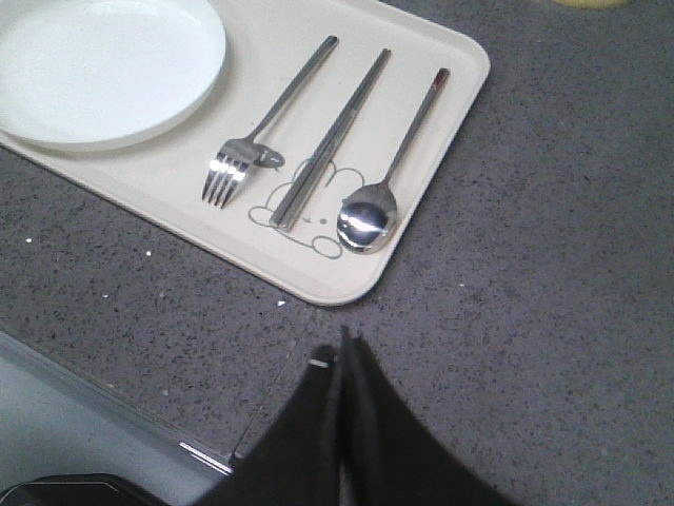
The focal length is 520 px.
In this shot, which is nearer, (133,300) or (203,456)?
(203,456)

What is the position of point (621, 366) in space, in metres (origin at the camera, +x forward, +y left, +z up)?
(0.304, -0.167, -0.073)

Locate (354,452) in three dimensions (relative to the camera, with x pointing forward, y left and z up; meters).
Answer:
(0.086, -0.003, -0.035)

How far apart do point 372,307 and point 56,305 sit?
0.18 m

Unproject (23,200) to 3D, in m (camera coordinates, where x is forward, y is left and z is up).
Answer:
(0.332, 0.196, 0.025)

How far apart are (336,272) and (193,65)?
203mm

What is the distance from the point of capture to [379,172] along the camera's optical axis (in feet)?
1.19

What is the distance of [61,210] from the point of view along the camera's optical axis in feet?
1.08

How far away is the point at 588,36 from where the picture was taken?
455 millimetres

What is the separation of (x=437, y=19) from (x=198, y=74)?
21.2 centimetres

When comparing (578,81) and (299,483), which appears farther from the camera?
(578,81)

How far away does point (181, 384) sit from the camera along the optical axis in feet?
0.93

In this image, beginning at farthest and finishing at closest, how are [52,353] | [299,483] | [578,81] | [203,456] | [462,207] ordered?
[578,81]
[462,207]
[52,353]
[203,456]
[299,483]

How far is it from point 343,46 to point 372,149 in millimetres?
107

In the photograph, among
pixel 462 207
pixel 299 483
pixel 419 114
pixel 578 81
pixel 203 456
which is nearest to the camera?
pixel 299 483

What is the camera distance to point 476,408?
286 mm

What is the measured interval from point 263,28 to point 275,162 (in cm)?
13.7

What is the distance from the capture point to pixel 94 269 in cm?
31.2

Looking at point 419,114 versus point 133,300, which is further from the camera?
point 419,114

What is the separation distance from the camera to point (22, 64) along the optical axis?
38.7 cm

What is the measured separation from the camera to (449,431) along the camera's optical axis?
0.28m

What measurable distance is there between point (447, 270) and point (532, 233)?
6.7cm

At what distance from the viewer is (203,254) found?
1.058 feet
